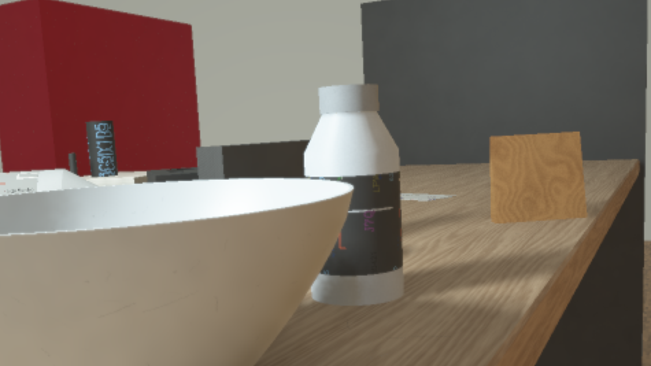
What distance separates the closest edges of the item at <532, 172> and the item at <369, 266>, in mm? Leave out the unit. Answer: 235
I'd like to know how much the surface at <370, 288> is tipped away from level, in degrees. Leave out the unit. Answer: 90
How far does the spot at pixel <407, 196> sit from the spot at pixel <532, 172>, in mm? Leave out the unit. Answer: 258
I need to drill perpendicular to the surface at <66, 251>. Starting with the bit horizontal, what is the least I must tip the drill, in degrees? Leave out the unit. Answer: 16
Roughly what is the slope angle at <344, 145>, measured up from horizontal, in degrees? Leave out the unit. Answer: 62
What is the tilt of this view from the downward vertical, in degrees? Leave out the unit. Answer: 86
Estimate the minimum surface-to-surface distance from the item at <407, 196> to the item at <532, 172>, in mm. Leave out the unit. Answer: 192
